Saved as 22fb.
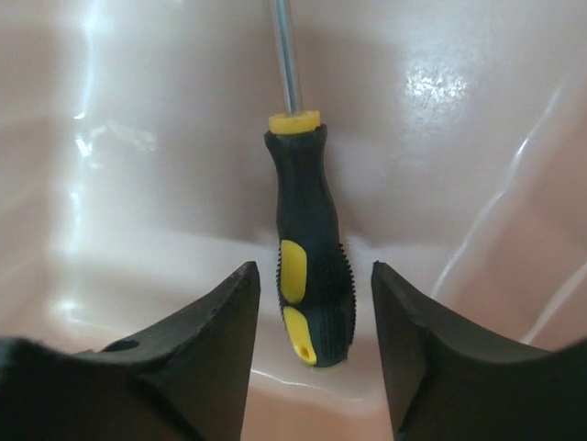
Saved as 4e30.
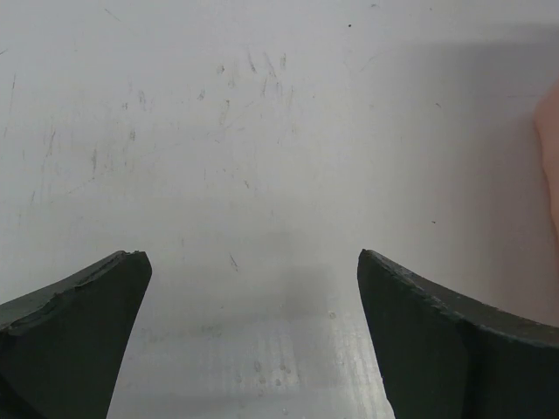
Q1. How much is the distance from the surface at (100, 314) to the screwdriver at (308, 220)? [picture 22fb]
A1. 12.0 centimeters

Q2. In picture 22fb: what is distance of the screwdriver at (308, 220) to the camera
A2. 14.2 centimeters

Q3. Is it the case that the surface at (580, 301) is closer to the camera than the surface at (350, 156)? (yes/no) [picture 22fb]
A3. Yes

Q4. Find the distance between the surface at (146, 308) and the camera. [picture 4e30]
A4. 18.8 centimeters

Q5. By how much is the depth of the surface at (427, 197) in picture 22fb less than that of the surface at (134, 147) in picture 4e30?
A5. 5.8 centimeters

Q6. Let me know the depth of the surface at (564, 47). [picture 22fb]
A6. 12.7 centimeters

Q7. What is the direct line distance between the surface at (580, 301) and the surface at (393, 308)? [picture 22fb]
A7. 6.4 centimeters

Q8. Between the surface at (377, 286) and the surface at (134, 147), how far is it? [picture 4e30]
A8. 15.7 centimeters

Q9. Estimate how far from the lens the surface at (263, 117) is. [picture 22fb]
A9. 14.9 centimeters

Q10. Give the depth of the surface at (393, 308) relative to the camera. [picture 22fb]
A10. 10.7 centimeters

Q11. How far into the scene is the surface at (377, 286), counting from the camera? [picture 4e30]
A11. 12.8 centimeters

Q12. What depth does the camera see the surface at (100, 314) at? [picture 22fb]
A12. 19.5 centimeters

